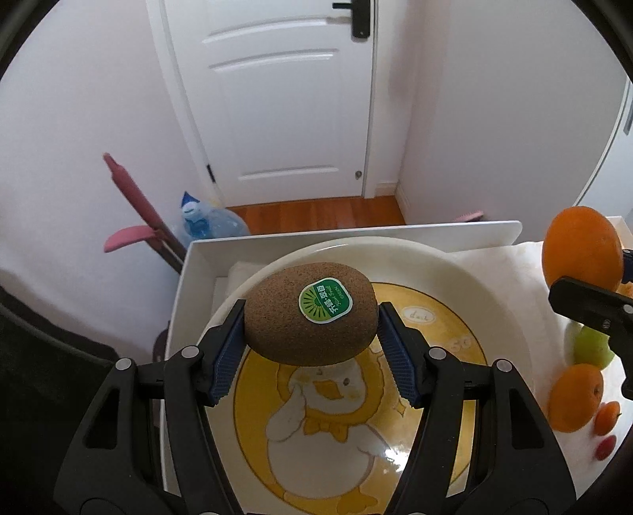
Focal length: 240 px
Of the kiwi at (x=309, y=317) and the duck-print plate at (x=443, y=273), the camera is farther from the duck-print plate.
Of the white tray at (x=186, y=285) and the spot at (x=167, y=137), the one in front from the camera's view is the white tray at (x=186, y=285).
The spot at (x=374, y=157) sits 107 cm from the camera.
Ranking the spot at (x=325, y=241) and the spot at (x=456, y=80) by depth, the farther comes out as the spot at (x=456, y=80).
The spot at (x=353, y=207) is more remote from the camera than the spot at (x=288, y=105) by 38 cm.
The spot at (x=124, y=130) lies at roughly 49 cm from the camera.
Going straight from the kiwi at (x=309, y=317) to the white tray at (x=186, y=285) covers 9 cm.
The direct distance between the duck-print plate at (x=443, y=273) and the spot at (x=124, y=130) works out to 81 cm.
